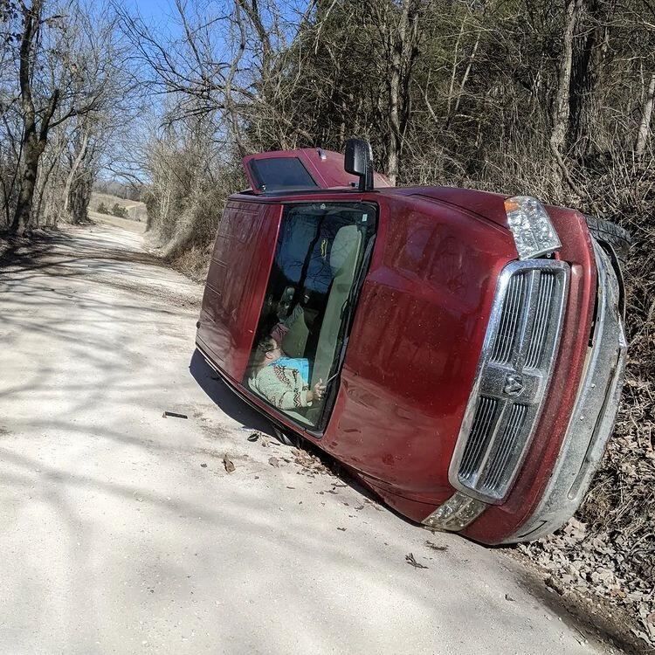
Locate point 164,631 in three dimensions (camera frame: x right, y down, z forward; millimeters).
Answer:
(-673, 1258, 2385)

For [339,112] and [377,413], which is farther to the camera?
[339,112]

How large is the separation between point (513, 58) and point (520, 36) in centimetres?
39

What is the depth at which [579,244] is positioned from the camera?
313 centimetres

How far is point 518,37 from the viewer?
11008 mm

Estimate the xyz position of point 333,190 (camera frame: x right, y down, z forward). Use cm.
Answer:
(4, -107, 454)

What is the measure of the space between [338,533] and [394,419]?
780 millimetres

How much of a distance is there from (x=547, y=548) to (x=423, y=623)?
4.28 ft

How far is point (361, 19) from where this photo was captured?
12.9m

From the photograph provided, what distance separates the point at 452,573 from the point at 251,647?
4.34 feet

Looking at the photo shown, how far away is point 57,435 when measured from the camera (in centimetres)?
411

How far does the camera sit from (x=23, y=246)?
1625cm

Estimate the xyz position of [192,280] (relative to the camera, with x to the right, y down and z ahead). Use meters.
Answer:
(-3.73, -1.29, 15.96)

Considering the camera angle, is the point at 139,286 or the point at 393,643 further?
the point at 139,286

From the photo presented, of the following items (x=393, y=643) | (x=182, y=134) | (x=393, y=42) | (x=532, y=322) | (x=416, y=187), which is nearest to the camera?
(x=393, y=643)

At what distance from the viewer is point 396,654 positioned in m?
2.51

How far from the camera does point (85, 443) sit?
160 inches

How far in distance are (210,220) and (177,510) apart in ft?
51.2

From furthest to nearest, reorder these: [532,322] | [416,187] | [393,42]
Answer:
[393,42] > [416,187] > [532,322]

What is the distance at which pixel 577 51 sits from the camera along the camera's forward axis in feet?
30.2

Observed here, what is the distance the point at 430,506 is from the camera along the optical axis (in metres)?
3.43

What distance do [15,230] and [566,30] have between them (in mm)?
16788

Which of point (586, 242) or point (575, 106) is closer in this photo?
point (586, 242)
